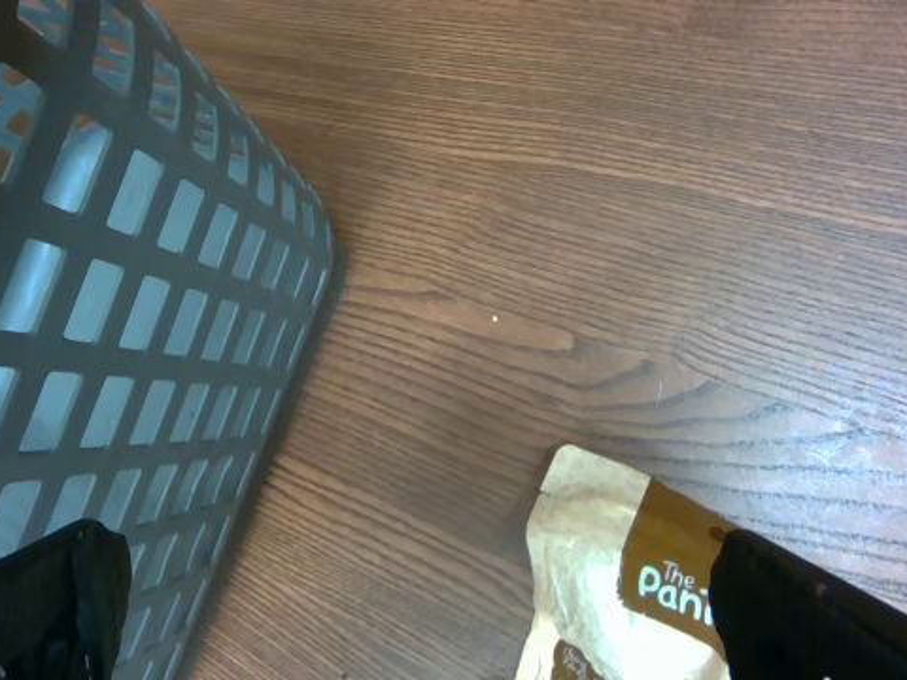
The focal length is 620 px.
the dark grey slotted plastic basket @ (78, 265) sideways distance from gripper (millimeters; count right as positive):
-96
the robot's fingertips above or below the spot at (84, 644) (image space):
above
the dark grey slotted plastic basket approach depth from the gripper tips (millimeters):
96
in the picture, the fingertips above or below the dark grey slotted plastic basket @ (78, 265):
below
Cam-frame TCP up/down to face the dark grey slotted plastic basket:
up
